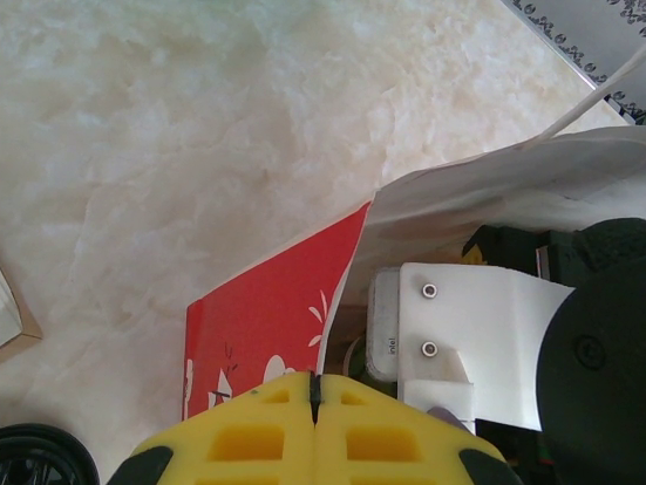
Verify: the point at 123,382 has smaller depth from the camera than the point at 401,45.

yes

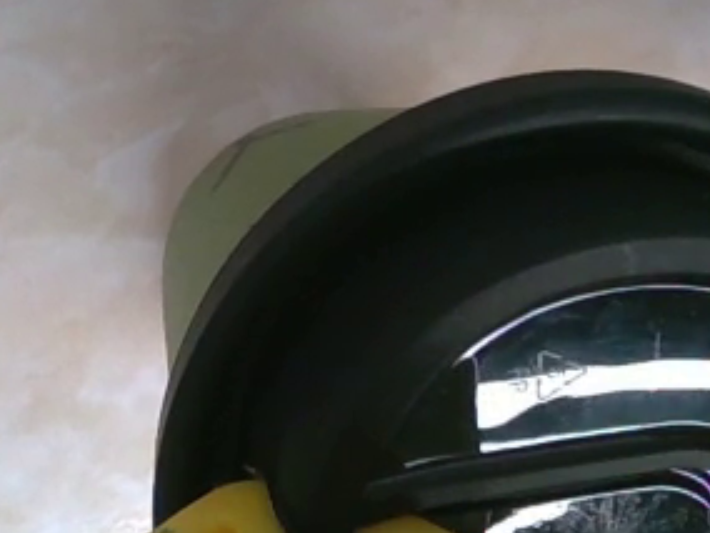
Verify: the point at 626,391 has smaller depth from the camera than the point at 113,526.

yes

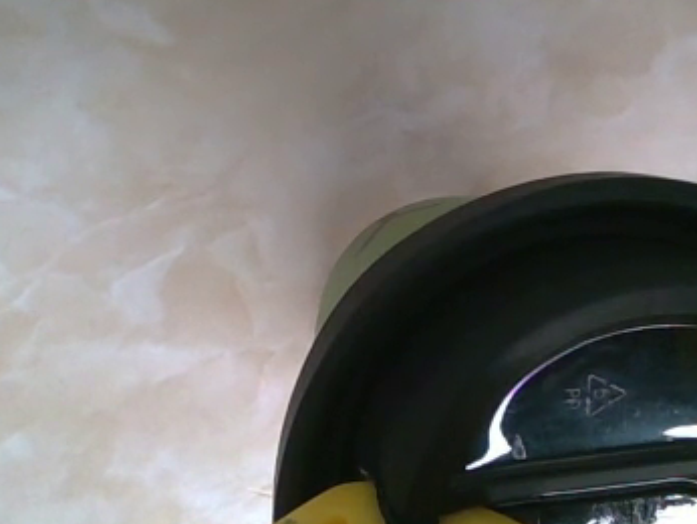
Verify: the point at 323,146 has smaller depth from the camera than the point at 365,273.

no

